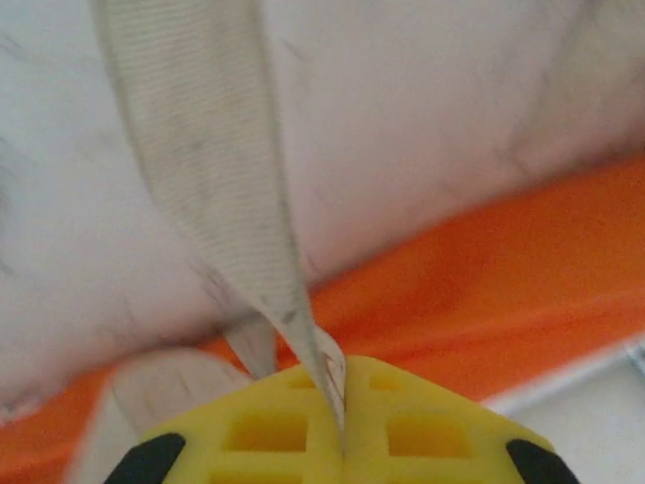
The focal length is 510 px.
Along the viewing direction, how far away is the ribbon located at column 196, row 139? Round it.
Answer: about 0.14 m
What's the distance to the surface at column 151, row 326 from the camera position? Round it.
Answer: about 0.20 m
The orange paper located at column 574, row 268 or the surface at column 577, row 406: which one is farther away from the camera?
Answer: the surface at column 577, row 406
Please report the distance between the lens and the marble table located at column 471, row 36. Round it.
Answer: about 0.14 m
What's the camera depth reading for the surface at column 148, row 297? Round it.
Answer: about 0.19 m
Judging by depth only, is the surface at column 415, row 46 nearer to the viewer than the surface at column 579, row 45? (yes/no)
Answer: yes
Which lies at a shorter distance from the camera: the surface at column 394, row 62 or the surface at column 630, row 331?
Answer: the surface at column 394, row 62
